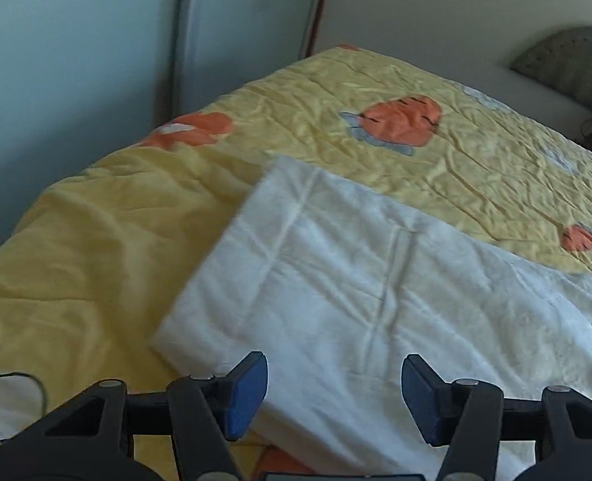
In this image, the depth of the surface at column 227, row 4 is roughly 0.937 meters.
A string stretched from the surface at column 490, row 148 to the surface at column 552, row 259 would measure 0.221 meters.
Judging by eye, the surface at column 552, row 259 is 0.359 meters from the camera.
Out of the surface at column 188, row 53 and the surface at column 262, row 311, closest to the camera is the surface at column 262, row 311.
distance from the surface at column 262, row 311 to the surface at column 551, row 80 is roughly 1.479 meters
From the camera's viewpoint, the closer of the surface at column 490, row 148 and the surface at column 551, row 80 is the surface at column 490, row 148.
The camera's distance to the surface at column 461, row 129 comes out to 0.552 meters.
